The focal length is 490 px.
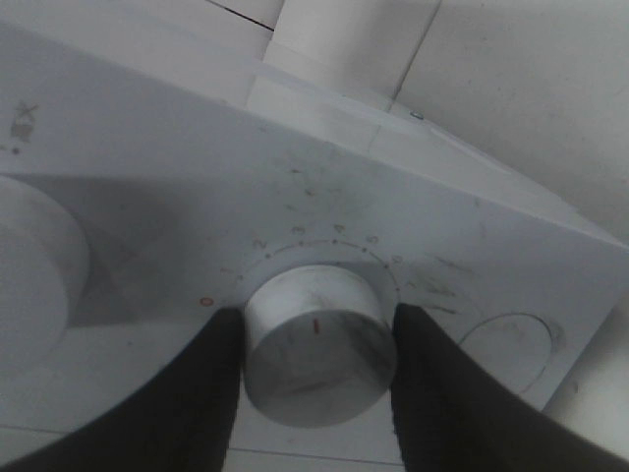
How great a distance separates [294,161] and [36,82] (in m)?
0.052

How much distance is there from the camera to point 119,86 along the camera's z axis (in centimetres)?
9.5

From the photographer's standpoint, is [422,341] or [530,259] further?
[530,259]

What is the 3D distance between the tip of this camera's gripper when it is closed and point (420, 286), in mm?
33

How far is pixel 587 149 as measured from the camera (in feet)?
0.658

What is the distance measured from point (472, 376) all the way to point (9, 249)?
0.084 meters

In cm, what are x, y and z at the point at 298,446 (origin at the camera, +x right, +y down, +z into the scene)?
(-0.5, 6.9, 14.8)

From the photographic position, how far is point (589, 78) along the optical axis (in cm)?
21.0

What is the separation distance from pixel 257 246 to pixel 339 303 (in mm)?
24

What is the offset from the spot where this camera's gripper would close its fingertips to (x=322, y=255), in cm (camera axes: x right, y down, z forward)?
(0.2, -2.2, 0.0)

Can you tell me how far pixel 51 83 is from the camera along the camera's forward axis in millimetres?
92

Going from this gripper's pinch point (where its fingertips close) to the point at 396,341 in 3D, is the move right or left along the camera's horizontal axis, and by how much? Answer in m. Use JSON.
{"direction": "right", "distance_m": 0.018}

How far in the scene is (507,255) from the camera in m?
0.134

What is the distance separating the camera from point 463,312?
139 millimetres

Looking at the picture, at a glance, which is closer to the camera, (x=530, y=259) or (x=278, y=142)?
(x=278, y=142)

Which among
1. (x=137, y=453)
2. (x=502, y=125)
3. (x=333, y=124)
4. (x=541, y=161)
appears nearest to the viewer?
(x=137, y=453)

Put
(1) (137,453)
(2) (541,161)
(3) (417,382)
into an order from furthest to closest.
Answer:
(2) (541,161), (3) (417,382), (1) (137,453)

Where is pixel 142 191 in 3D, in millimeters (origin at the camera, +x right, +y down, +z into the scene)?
(-36, -6, 104)

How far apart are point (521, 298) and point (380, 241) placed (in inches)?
1.96

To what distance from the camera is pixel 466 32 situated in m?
0.308

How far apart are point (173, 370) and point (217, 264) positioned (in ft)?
0.108

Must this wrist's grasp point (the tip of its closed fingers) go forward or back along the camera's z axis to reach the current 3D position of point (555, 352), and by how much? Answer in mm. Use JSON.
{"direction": "forward", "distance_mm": 34}

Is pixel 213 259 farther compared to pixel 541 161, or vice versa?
pixel 541 161

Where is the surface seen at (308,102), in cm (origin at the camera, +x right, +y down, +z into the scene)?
(-0.2, -3.5, 14.8)

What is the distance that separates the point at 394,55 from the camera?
0.395 m

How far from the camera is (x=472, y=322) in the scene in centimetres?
14.1

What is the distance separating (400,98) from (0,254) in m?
0.318
